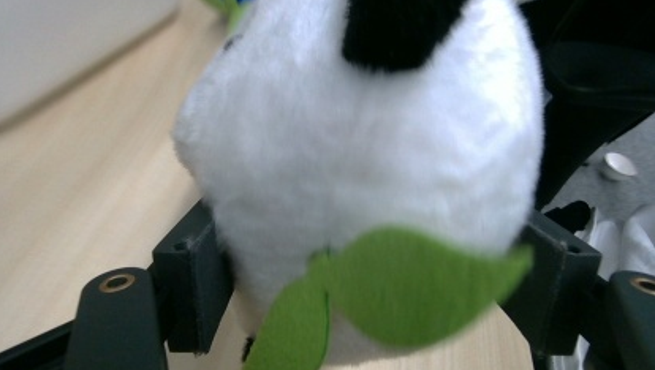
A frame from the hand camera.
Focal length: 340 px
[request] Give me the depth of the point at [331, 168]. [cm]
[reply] roughly 6.9 centimeters
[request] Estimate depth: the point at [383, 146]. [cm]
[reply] roughly 6.6 centimeters
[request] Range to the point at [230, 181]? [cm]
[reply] roughly 7.7 centimeters
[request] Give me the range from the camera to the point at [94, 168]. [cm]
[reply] roughly 24.6 centimeters
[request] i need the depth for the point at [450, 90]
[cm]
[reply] roughly 6.3 centimeters
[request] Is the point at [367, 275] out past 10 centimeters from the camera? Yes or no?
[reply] no
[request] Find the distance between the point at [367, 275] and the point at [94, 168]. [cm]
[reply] roughly 25.2 centimeters
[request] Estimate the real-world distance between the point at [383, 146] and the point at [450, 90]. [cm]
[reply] roughly 1.6 centimeters
